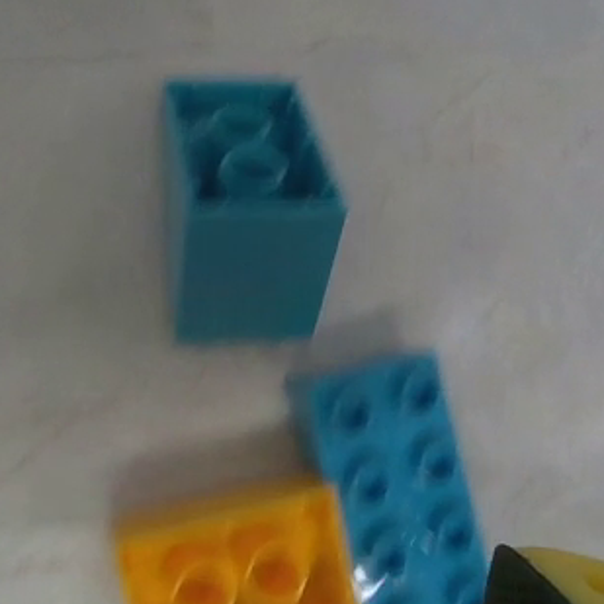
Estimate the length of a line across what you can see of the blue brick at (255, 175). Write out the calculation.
Real span ≈ 5.9 cm
Edge pixels: (255, 81), (255, 339)
Span in pixels = 339 − 81 = 258 px
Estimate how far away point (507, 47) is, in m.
0.196
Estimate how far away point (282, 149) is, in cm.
16.6
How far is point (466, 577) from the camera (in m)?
0.169
